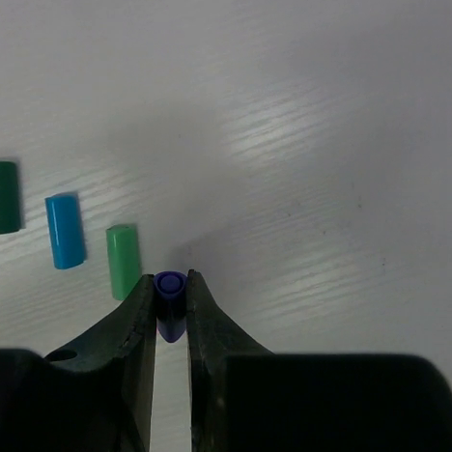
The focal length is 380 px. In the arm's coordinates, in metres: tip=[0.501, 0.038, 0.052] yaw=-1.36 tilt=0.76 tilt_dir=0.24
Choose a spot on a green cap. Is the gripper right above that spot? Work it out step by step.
Green cap: at (123, 247)
Where the gripper would land: (172, 282)
Error right in the image ≈ -0.021 m
Error up in the image ≈ 0.012 m
Image right, in the arm's axes = (cos(yaw), sin(yaw)) = (cos(-1.36), sin(-1.36)) = (0.209, -0.978)
Image up, in the arm's axes = (-sin(yaw), cos(yaw)) = (0.978, 0.209)
Move = error right × image right + error up × image up = -0.021 × (0.209, -0.978) + 0.012 × (0.978, 0.209) = (0.007, 0.023) m
Target = tip + move = (0.501, 0.038) + (0.007, 0.023) = (0.508, 0.061) m
Distance to move = √(0.007² + 0.023²) = 0.024 m
Lined up (within 0.02 m)? 0.024 ≥ 0.02, so no
